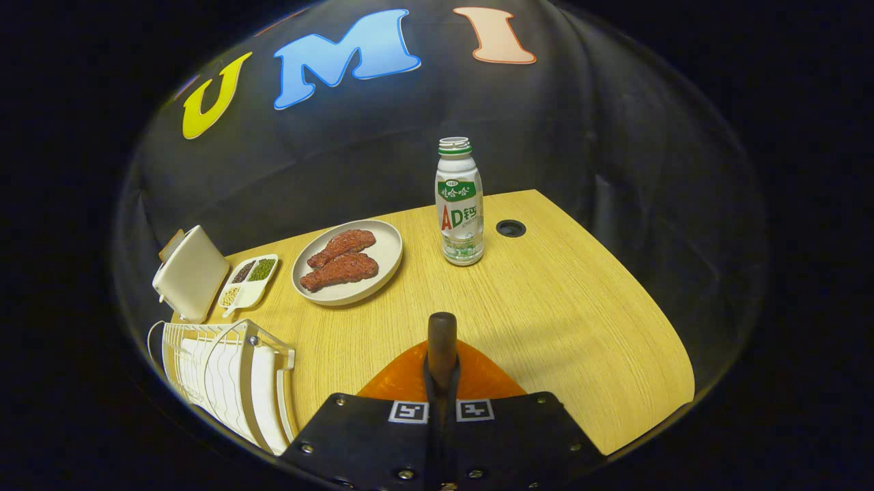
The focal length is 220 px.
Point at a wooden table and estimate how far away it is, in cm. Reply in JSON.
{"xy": [581, 320], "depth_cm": 21.9}
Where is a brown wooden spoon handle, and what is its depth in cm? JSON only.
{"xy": [442, 341], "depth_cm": 10.0}
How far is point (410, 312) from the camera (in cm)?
26.8
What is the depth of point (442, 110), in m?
0.385
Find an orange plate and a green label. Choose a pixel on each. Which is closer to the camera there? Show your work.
Orange plate: at (403, 380), depth: about 9.0 cm
Green label: at (460, 200), depth: about 24.4 cm
Depths: 9.0 < 24.4
Closer: orange plate
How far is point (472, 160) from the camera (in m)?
0.229
